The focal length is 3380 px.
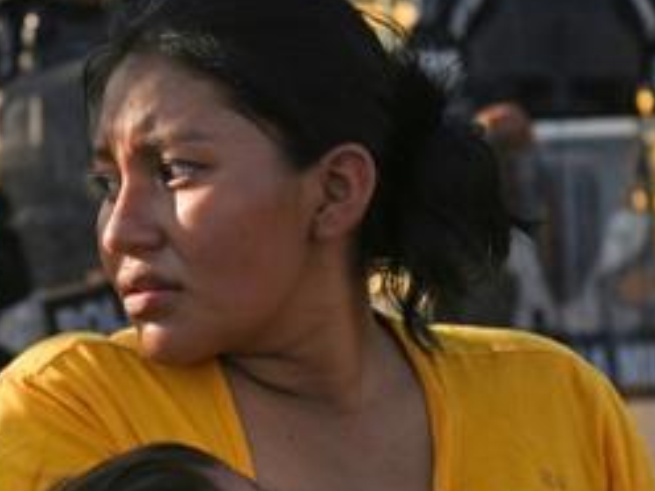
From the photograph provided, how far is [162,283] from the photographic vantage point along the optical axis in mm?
2967

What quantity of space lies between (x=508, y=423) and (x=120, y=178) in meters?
0.41

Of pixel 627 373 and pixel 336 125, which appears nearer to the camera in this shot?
pixel 336 125

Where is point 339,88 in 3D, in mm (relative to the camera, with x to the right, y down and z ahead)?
(11, -142, 3060)

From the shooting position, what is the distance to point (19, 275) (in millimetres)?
7204

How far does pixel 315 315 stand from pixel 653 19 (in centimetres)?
505

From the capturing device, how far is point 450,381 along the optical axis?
3.08 meters

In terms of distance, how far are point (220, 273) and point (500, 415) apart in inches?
11.3

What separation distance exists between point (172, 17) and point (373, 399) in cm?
39

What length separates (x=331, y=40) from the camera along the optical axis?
3.06 metres

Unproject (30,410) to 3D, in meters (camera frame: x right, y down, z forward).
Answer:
(-0.25, 0.14, 2.89)

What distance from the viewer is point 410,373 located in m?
3.12

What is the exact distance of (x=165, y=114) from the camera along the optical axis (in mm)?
2987

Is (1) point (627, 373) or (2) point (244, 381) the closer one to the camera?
(2) point (244, 381)

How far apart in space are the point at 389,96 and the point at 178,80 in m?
0.23

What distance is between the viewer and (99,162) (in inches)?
120

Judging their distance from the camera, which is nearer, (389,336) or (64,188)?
(389,336)

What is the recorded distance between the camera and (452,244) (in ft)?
10.4

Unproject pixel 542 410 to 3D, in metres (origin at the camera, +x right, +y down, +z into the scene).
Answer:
(0.19, 0.15, 3.06)

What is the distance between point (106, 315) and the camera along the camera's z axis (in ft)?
22.2

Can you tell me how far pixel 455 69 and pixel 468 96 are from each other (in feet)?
14.0
